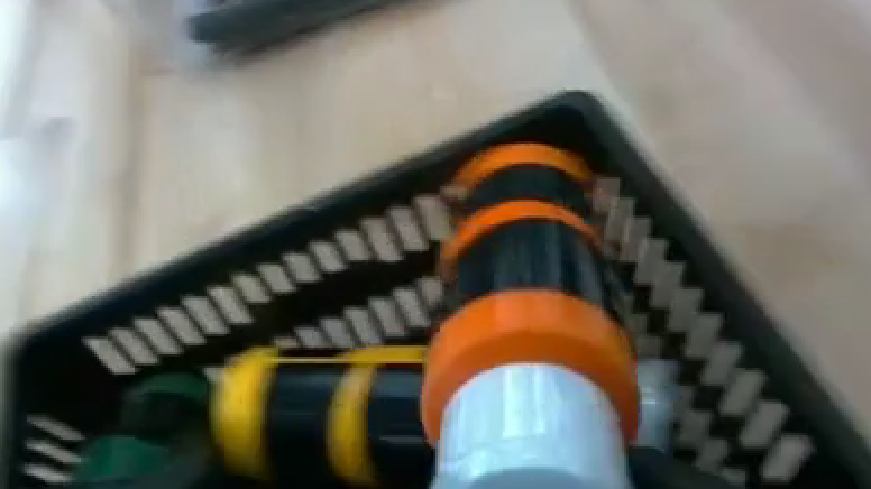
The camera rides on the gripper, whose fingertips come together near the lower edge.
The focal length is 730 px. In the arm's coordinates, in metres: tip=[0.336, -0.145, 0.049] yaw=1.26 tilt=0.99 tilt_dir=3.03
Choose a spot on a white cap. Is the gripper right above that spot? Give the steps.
White cap: pixel (535, 487)
Spot straight below the gripper: (424, 474)
Gap right in the picture ≈ 0.016 m
Gap up in the picture ≈ -0.011 m
Picture right, in the arm's axes = (cos(yaw), sin(yaw)) = (cos(1.26), sin(1.26)) = (0.306, 0.952)
Picture up, in the arm's axes = (-sin(yaw), cos(yaw)) = (-0.952, 0.306)
Move = gap right × picture right + gap up × picture up = 0.016 × (0.306, 0.952) + (-0.011) × (-0.952, 0.306) = (0.015, 0.012) m
Target = tip + move = (0.336, -0.145) + (0.015, 0.012) = (0.351, -0.133) m
Distance to move = √(0.015² + 0.012²) = 0.019 m
Lined up (within 0.02 m)? 0.019 < 0.02, so yes
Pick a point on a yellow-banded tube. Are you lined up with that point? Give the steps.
Yellow-banded tube: pixel (306, 413)
Spot straight below the gripper: (424, 474)
Gap right in the picture ≈ -0.033 m
Gap up in the picture ≈ 0.034 m
Picture right, in the arm's axes = (cos(yaw), sin(yaw)) = (cos(1.26), sin(1.26)) = (0.306, 0.952)
Picture up, in the arm's axes = (-sin(yaw), cos(yaw)) = (-0.952, 0.306)
Move = gap right × picture right + gap up × picture up = -0.033 × (0.306, 0.952) + 0.034 × (-0.952, 0.306) = (-0.042, -0.021) m
Target = tip + move = (0.336, -0.145) + (-0.042, -0.021) = (0.294, -0.166) m
Distance to move = √((-0.042)² + (-0.021)²) = 0.047 m
Lined up (within 0.02 m)? 0.047 ≥ 0.02, so no
